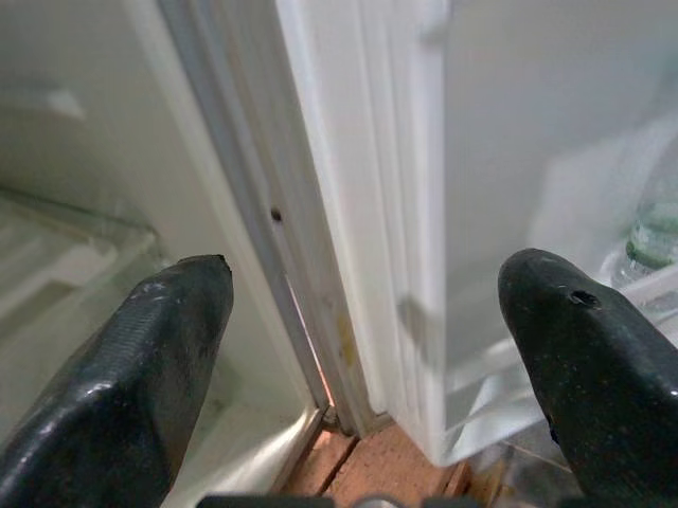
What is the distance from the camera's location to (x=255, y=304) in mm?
330

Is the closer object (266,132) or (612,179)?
(266,132)

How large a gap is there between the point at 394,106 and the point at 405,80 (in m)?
0.014

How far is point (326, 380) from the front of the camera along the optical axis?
0.375m

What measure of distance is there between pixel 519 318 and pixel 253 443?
0.401 meters

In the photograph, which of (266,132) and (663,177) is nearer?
(266,132)

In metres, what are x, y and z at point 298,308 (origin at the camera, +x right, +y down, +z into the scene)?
(-0.033, 0.040, 0.313)

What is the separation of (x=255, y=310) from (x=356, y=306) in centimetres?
8.4

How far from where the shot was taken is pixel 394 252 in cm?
21.7

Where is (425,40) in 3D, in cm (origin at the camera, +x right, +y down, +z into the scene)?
(2.4, -6.3, 12.6)

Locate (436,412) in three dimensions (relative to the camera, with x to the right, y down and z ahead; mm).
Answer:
(59, 101, 271)

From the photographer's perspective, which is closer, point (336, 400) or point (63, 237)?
point (63, 237)

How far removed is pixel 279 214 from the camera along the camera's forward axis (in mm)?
252

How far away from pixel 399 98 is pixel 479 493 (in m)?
0.565

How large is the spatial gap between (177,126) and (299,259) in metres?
0.105

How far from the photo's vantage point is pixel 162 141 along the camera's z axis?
0.244 meters

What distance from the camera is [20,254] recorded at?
292 millimetres

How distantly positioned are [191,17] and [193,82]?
30mm

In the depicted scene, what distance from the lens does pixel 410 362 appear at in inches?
10.63

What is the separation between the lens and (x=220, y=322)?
0.095 m

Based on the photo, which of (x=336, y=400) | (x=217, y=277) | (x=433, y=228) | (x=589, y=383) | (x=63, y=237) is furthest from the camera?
(x=336, y=400)

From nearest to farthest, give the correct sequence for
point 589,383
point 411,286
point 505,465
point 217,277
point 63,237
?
point 589,383
point 217,277
point 411,286
point 63,237
point 505,465

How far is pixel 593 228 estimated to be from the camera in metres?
0.352
